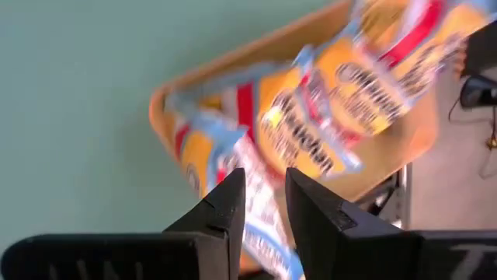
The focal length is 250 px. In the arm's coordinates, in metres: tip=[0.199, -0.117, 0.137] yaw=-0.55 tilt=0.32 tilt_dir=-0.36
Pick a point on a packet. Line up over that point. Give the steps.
Packet: pixel (211, 143)
Going straight down, the gripper lands at: (226, 133)
Gap right in the image: about -0.012 m
Gap up in the image: about -0.006 m
Image right, in the arm's axes = (cos(yaw), sin(yaw)) = (cos(-0.55), sin(-0.55)) = (0.853, -0.523)
Image up, in the arm's axes = (-sin(yaw), cos(yaw)) = (0.523, 0.853)
Move = gap right * image right + gap up * image up = -0.012 * (0.853, -0.523) + (-0.006) * (0.523, 0.853) = (-0.013, 0.001) m
Target = tip + move = (0.199, -0.117) + (-0.013, 0.001) = (0.186, -0.116) m
Distance to move = sqrt((-0.013)^2 + 0.001^2) = 0.013 m
Lined up before moving (within 0.02 m)? 0.013 < 0.02, so yes
